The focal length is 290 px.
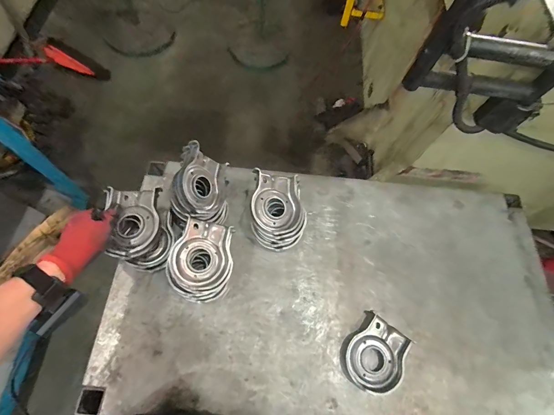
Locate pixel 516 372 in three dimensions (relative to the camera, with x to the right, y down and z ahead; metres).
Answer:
(0.455, 0.315, 0.544)

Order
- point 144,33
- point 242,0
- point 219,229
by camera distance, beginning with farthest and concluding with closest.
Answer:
1. point 242,0
2. point 144,33
3. point 219,229

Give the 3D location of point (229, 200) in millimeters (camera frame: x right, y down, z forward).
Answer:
(-107, -16, 642)

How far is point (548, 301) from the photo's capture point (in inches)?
23.30

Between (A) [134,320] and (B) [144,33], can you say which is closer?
(A) [134,320]

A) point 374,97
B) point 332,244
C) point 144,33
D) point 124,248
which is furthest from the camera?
point 144,33

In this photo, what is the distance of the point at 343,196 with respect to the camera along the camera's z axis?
67.2cm

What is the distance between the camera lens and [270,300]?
0.573 m

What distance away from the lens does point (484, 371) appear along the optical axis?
546 millimetres

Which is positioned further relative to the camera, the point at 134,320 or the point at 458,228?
the point at 458,228

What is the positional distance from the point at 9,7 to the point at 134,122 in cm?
86.1

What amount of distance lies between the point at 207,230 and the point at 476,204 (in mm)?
622

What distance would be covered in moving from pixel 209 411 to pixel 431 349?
1.400 feet

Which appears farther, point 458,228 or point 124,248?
point 458,228

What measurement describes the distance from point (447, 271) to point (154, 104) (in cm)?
156.5

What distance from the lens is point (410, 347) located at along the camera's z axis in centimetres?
53.9

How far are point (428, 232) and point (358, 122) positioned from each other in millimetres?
816

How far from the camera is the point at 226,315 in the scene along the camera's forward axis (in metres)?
0.554

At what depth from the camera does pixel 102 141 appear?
4.977 feet

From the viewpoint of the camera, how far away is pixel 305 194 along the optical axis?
2.157 feet

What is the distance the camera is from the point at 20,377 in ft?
3.152

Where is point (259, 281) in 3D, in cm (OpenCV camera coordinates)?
(-3.7, 15.1, 58.4)

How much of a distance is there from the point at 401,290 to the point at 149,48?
1965mm
